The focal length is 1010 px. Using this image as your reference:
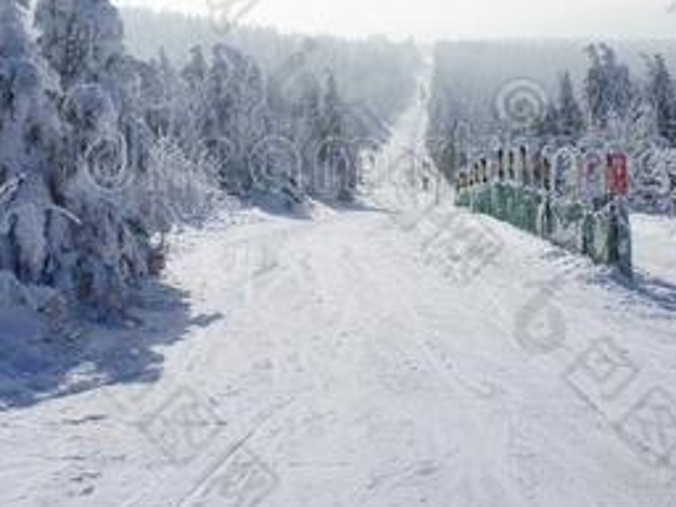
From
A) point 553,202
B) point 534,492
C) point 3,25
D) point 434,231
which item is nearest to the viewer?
point 534,492

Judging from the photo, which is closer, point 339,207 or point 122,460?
point 122,460

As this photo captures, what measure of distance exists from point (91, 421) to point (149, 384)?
3.90 feet

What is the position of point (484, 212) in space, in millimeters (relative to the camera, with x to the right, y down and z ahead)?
(4276, -1210, 29392)

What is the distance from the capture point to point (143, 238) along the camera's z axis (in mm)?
13603

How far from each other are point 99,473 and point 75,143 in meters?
6.88

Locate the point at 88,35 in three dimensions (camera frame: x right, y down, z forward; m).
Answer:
(-3.60, -3.15, 14.51)

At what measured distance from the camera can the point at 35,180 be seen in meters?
11.7

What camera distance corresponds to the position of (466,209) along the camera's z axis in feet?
111

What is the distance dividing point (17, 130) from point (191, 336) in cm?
347

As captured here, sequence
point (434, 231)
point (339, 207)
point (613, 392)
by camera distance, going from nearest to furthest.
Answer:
1. point (613, 392)
2. point (434, 231)
3. point (339, 207)

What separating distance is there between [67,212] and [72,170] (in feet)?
3.50

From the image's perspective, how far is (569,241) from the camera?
17.4 m

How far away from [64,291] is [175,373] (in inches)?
98.9

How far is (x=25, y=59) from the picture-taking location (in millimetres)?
12157

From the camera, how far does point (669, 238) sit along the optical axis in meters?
21.2

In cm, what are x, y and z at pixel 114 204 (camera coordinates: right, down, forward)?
(-274, -62, 1257)

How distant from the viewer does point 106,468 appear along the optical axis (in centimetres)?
658

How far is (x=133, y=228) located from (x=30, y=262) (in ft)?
7.94

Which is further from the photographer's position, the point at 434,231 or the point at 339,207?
the point at 339,207

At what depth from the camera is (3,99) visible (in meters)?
12.3

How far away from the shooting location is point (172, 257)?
19.3 metres

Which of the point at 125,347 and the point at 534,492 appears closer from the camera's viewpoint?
the point at 534,492
